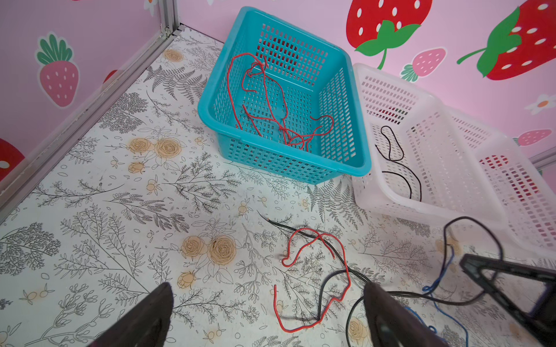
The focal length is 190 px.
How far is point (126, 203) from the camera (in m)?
0.268
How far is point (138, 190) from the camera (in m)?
0.279
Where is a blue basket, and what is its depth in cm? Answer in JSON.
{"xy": [309, 65], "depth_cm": 48.7}
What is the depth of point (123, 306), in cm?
21.8
